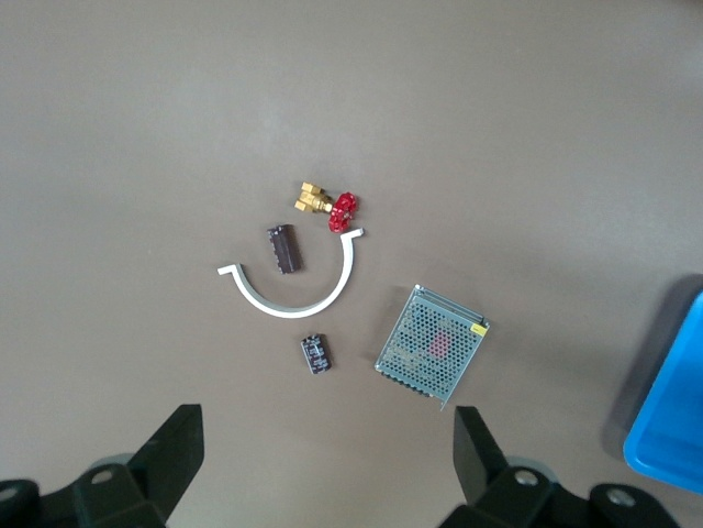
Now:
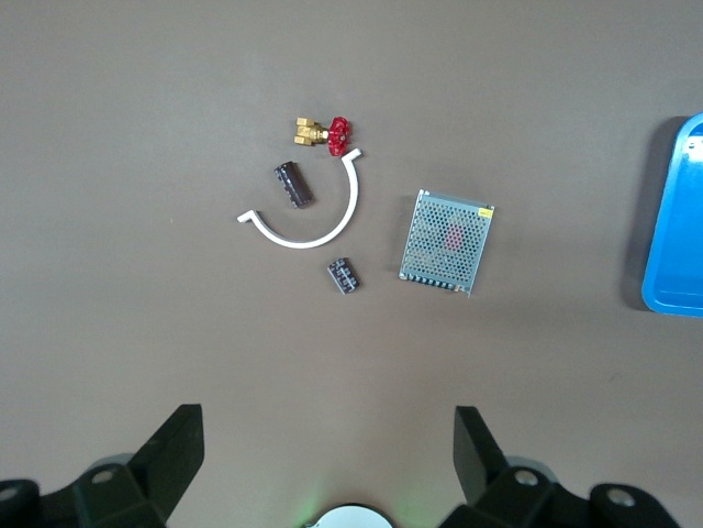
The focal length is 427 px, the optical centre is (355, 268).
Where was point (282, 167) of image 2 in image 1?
[277, 230]
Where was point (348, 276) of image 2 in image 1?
[321, 357]
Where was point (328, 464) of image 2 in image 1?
out of view
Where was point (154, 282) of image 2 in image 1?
[115, 311]
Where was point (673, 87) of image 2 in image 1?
out of view
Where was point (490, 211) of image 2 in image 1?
[484, 329]
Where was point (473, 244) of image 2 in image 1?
[459, 359]
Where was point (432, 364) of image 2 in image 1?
[389, 464]
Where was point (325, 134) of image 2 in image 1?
[329, 208]
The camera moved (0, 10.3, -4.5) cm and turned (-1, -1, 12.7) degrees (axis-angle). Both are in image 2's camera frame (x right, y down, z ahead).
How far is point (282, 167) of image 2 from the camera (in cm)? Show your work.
Same point in image 1: (277, 230)
Lens distortion: small
Corrected for the turn = (277, 230) rotated by (1, 1, -12.7) degrees = (277, 240)
Shift in y = 240 − 167 = 73 px
Pixels from centre = 240 − 268 = -28 px
Depth = (focal length × move down − pixels from centre × move ahead) / shift = (427 × 10.3 − (-28) × (-4.5)) / 73 = (4398.1 − 126) / 73 = 4272.1 / 73 = 58.5 cm
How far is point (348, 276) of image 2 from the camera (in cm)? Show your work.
Same point in image 1: (321, 357)
Lens distortion: small
Corrected for the turn = (321, 357) rotated by (1, 1, -12.7) degrees = (348, 354)
Shift in y = 354 − 276 = 78 px
Pixels from centre = 354 − 268 = 86 px
Depth = (focal length × move down − pixels from centre × move ahead) / shift = (427 × 10.3 − 86 × (-4.5)) / 78 = (4398.1 − (-387)) / 78 = 4785.1 / 78 = 61.3 cm
